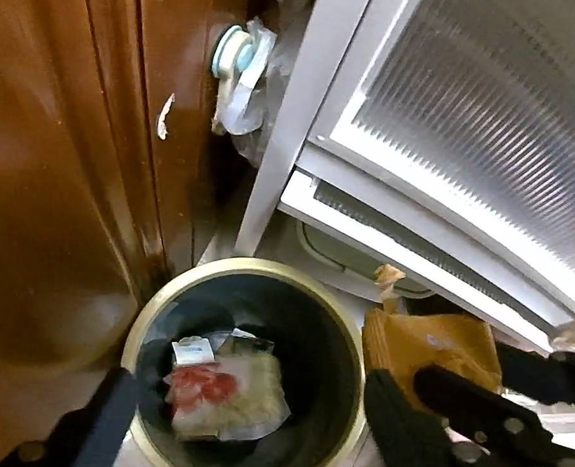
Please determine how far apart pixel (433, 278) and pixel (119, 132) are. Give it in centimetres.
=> A straight line from pixel (433, 278) to pixel (119, 132) would be 19.3 cm long.
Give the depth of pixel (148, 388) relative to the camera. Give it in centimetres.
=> Seen from the camera, pixel (148, 388) lies at a depth of 39.9 cm.
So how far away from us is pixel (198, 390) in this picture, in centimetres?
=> The camera sees pixel (198, 390) at a depth of 45.4 cm.
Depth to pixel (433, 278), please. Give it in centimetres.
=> The depth at pixel (433, 278) is 23.1 cm.
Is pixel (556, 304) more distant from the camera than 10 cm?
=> Yep
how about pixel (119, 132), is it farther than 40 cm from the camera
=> Nope
